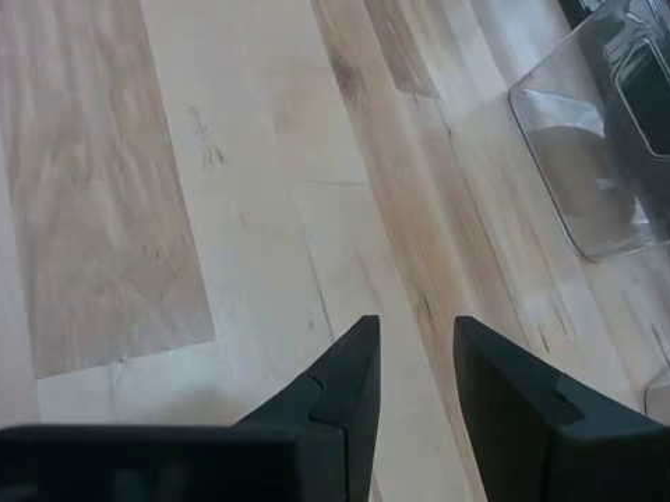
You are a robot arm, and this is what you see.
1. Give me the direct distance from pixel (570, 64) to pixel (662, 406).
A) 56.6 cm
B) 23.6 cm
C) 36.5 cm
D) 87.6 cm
B)
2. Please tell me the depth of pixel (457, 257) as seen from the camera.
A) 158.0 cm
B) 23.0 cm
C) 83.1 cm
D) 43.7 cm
B)
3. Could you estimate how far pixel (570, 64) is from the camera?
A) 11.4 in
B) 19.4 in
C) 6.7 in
A)
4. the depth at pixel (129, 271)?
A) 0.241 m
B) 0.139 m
B)
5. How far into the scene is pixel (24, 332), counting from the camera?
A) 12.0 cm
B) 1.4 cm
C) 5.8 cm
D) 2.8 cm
A)
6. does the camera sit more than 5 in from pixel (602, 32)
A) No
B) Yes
B)
